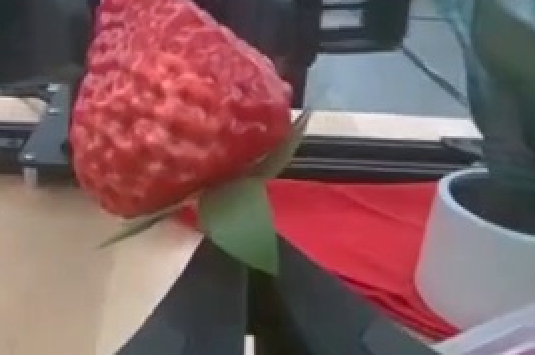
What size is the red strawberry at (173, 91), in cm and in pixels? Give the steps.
Physical size ≈ 3.0 cm
Endpoints: (95, 196), (222, 27)
Size in pixels = √((222 - 95)² + (196 - 27)²) = 211 px
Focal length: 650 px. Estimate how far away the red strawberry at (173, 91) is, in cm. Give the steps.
Depth = focal length × physical size / size in pixels = 650 × 3.0 / 211 = 9.2 cm
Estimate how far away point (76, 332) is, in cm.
38.2
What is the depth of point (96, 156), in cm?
9.3
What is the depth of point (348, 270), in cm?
43.7
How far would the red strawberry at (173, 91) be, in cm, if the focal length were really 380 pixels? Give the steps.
Depth = focal length × physical size / size in pixels = 380 × 3.0 / 211 = 5.4 cm
